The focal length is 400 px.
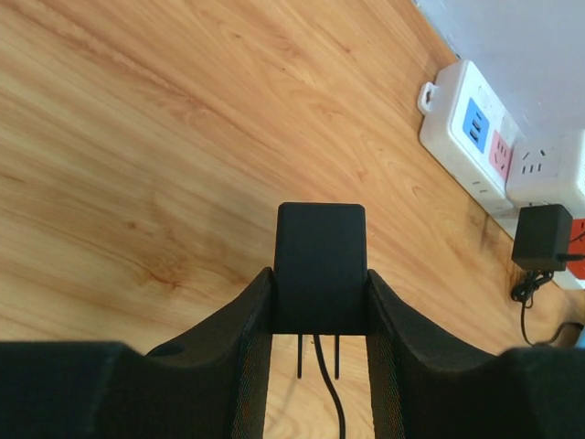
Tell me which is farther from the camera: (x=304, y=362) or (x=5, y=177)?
(x=304, y=362)

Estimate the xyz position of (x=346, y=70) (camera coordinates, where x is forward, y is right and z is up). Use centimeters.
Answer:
(26.7, 3.7, 10.1)

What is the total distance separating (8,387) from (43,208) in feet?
0.487

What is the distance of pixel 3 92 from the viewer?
0.158m

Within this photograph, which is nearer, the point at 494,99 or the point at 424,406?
the point at 424,406

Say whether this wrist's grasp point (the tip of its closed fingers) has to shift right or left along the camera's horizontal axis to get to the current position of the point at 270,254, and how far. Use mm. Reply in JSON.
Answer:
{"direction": "left", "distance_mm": 23}

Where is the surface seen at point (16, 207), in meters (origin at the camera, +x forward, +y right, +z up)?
(0.157, -0.104, 0.005)

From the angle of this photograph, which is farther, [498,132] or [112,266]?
[498,132]

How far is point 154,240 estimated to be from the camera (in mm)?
185

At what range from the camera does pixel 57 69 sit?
6.66 inches

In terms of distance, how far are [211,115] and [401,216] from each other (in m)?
0.154

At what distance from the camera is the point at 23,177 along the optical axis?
0.159 meters

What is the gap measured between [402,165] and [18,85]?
0.230 m

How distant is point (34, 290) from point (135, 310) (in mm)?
38

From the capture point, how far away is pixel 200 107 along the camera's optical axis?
204 mm

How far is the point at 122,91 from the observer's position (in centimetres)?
18.3

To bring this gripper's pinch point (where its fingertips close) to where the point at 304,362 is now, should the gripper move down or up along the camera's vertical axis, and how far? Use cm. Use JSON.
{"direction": "down", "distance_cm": 6.2}

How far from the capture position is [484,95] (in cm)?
31.4

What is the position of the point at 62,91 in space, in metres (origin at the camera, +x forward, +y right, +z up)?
(0.169, -0.094, 0.053)

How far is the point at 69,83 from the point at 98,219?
57 mm

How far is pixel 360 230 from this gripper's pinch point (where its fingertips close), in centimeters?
2.9

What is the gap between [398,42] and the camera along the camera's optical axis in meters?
0.304

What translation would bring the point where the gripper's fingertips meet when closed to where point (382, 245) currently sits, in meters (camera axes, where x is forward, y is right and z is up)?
(0.123, 0.052, 0.002)

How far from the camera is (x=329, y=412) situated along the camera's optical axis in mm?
232

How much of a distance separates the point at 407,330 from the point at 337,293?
0.039 metres

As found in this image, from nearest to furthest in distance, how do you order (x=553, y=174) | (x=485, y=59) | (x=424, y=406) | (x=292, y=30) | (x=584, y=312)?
(x=424, y=406), (x=292, y=30), (x=553, y=174), (x=485, y=59), (x=584, y=312)

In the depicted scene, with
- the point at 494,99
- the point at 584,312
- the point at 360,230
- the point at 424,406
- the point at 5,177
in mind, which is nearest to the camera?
the point at 424,406
